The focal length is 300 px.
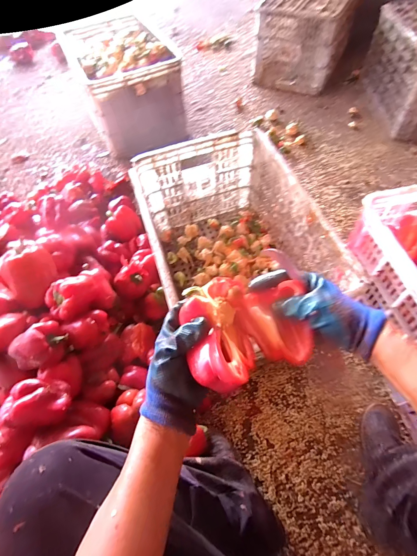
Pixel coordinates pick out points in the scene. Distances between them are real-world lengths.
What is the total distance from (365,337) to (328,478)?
0.457m

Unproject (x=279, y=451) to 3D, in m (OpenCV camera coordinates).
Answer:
(0.151, 0.372, 0.646)

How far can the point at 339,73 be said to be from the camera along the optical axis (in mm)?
1270

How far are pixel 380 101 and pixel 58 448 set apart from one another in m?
1.619

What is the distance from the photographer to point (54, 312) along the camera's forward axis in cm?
60.8

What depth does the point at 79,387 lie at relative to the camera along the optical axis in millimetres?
593

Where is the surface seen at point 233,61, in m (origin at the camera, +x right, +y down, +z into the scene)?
(0.127, -1.084, 1.509)

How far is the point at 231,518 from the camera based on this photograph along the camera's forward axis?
47.6 cm

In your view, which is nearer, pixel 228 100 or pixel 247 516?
pixel 247 516

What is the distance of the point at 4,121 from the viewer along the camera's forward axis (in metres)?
1.374

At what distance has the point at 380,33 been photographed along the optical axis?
1.274 metres

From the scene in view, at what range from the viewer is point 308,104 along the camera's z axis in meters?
1.344

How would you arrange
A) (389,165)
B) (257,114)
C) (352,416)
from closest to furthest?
1. (352,416)
2. (389,165)
3. (257,114)

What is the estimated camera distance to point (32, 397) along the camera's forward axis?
487 mm

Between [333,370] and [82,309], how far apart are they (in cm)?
59.5

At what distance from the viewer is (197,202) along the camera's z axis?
36.59 inches

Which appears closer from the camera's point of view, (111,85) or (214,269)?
(214,269)

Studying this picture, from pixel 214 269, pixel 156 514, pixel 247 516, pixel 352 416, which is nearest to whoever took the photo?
pixel 156 514

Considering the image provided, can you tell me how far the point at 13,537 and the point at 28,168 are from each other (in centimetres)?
124.2

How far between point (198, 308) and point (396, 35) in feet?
4.610

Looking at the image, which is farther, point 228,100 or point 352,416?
point 228,100

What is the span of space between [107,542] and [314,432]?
0.514 m

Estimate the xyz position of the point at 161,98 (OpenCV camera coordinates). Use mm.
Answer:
(-170, -651, 1096)
